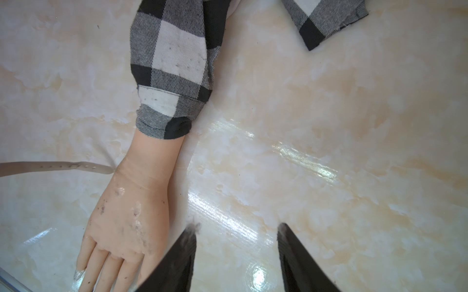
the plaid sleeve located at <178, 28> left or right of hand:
left
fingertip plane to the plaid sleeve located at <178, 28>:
10 cm
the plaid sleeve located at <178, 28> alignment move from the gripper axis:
left: 5 cm, up: 11 cm
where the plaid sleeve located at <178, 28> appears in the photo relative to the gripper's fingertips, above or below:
above
